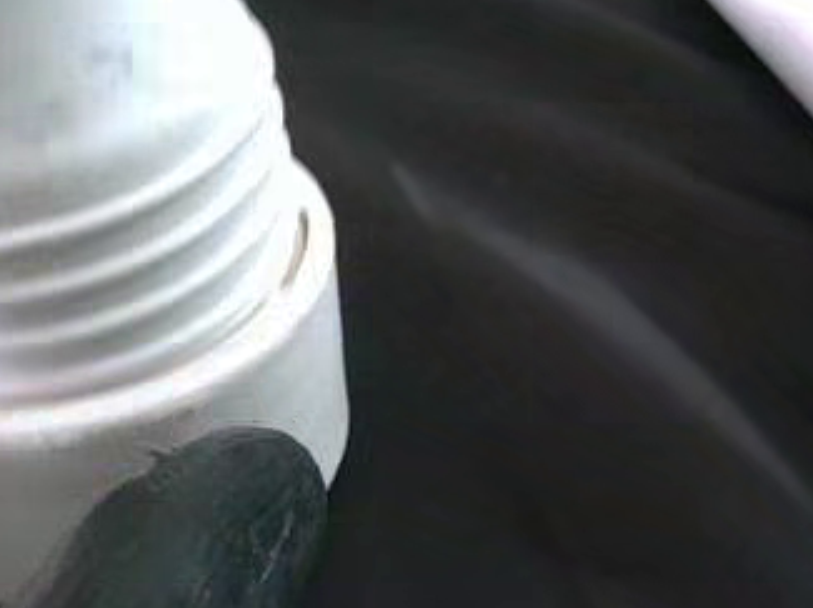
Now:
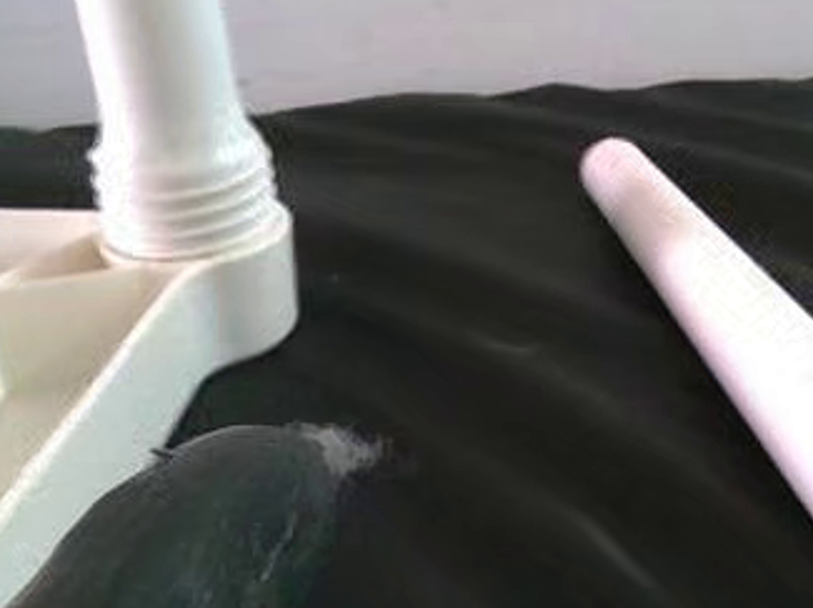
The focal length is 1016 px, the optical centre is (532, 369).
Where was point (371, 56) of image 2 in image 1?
out of view
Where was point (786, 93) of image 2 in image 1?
out of view
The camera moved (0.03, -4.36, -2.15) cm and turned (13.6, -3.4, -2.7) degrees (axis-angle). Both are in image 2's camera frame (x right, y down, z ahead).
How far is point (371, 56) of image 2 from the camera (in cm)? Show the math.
In image 1: out of view, so can't triangulate
Depth ≈ 50.5 cm
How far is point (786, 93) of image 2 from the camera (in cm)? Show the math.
In image 1: out of view, so can't triangulate
Depth ≈ 53.3 cm
